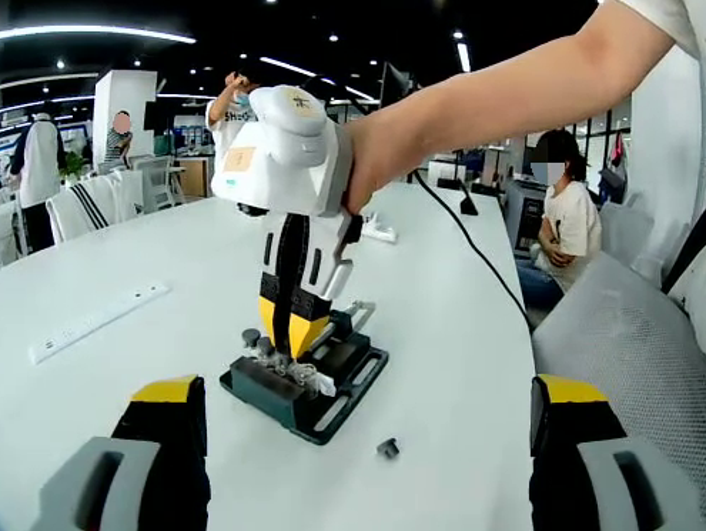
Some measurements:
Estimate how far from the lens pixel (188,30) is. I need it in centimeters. 270.1cm
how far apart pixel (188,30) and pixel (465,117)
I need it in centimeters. 461.5cm
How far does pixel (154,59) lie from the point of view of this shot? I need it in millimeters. 3362mm
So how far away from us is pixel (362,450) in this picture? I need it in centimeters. 23.1cm
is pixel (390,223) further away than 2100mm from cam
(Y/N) N
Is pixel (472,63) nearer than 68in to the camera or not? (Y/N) N
